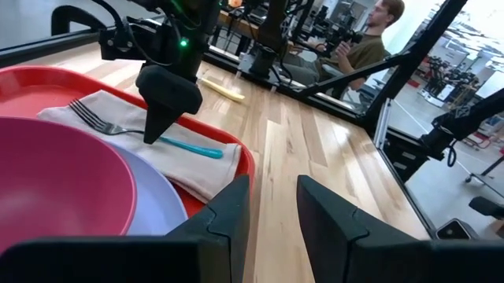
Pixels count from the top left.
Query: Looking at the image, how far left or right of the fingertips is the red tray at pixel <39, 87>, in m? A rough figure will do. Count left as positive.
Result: 0.32
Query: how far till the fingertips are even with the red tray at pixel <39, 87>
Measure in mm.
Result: 267
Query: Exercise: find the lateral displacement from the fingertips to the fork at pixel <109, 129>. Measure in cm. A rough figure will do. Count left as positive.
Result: 20
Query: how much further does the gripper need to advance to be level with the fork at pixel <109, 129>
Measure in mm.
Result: 226
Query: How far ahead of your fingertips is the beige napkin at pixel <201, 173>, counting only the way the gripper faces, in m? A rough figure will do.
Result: 0.20
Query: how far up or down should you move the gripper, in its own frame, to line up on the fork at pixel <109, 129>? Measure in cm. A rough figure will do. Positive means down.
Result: 4
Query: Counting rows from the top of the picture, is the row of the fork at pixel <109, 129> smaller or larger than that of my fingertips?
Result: smaller
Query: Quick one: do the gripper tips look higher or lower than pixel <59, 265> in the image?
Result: higher
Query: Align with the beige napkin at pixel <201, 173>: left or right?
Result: left
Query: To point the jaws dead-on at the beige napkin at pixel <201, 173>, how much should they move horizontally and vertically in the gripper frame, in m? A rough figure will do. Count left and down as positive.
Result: 0.08, 0.09
